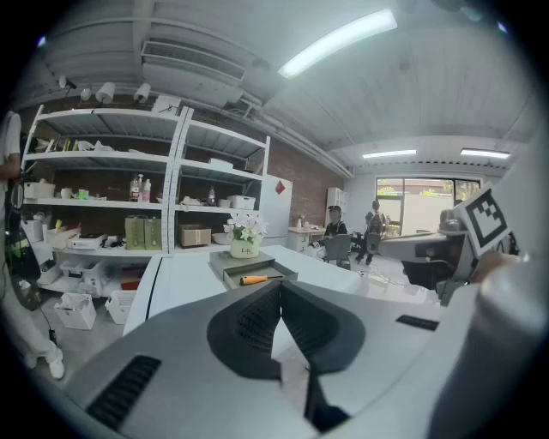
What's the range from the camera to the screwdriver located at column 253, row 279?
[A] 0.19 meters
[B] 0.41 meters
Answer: B
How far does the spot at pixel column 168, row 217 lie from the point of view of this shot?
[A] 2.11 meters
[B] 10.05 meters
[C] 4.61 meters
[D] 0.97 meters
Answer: D
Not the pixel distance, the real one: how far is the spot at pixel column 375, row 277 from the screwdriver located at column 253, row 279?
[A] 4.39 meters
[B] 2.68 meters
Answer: B
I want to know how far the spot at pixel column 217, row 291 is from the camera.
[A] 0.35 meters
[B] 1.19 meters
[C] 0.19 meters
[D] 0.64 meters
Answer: A
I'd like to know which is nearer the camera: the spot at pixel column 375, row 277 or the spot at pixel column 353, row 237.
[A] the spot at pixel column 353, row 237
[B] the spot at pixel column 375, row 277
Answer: B
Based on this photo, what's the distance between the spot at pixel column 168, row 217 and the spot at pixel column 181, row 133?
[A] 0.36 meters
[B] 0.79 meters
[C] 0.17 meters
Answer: B
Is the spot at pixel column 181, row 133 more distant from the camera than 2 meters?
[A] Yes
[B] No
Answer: B
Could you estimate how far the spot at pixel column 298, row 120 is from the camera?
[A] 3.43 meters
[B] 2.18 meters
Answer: B
